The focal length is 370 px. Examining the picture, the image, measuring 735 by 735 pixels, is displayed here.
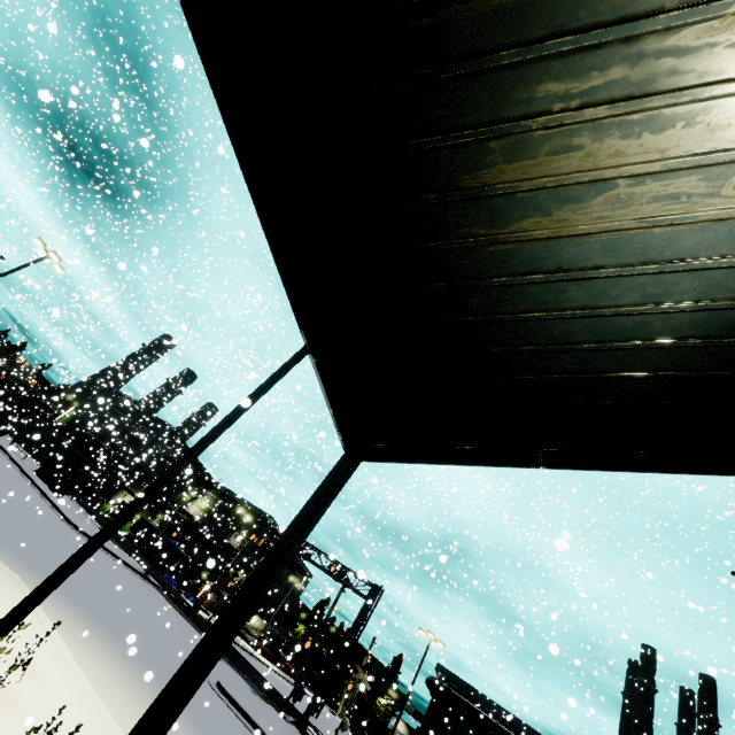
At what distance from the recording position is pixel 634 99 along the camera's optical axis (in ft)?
9.44

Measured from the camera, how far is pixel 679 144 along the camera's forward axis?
9.86 ft

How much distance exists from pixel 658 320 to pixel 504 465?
10.3 ft

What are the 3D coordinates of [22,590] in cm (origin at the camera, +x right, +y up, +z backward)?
(-806, -521, -858)

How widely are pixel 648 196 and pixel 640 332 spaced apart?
5.00ft

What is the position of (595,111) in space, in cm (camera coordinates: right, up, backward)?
(184, 206, -297)

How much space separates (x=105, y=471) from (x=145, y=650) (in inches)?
2083

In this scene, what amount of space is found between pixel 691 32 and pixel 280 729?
25571 mm

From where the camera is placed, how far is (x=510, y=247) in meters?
3.78

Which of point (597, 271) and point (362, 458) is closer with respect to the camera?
point (597, 271)

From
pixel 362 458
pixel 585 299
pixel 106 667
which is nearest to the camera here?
pixel 585 299

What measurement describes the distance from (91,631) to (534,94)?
1583 centimetres

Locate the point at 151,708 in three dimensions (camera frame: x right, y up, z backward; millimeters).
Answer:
(-2492, -3920, -4230)

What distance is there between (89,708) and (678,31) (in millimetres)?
11580

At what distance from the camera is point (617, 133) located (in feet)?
9.95

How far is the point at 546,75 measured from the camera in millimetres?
2879

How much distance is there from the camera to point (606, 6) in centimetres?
259

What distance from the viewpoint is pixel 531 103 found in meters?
3.01

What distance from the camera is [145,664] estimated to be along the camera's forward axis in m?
11.9

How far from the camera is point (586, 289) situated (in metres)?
3.93

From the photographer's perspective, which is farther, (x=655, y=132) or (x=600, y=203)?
(x=600, y=203)

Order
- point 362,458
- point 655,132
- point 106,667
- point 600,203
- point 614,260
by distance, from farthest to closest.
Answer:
1. point 106,667
2. point 362,458
3. point 614,260
4. point 600,203
5. point 655,132

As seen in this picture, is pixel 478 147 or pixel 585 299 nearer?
pixel 478 147
